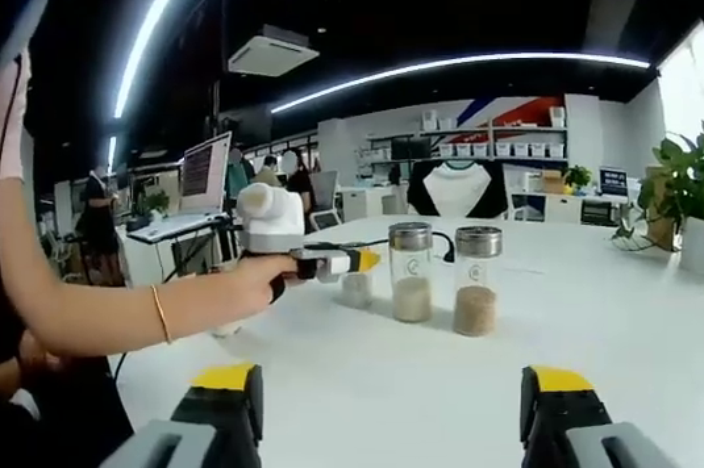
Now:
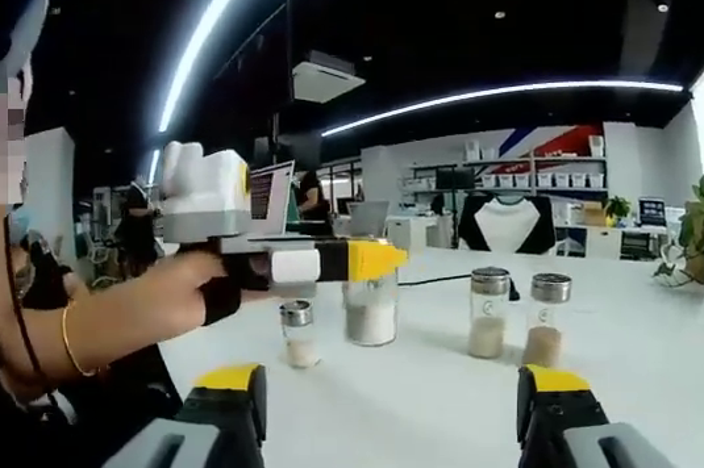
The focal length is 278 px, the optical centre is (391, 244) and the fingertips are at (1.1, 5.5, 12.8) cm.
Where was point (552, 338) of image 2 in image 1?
[484, 299]
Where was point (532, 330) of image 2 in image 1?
[461, 290]
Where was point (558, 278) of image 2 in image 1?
[485, 228]
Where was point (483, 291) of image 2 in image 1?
[401, 246]
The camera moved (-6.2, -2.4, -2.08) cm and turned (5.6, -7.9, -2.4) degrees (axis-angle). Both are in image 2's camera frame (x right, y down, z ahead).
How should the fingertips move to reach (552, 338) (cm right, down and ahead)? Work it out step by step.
Match in image 1: (484, 299)
Lens distortion: too large to triangulate
Estimated depth: about 29.3 cm
Right of the camera: about 20.2 cm
Down from the camera: about 11.8 cm
Offset = (right, down, depth) - fingertips = (20.2, 11.8, 29.3) - (1.1, 5.5, 12.8) = (19.1, 6.3, 16.5) cm
Between the fingers? no
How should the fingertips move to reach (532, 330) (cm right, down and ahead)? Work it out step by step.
Match in image 1: (461, 290)
Lens distortion: too large to triangulate
Estimated depth: about 31.3 cm
Right of the camera: about 18.2 cm
Down from the camera: about 11.1 cm
Offset = (right, down, depth) - fingertips = (18.2, 11.1, 31.3) - (1.1, 5.5, 12.8) = (17.1, 5.6, 18.5) cm
Between the fingers? no
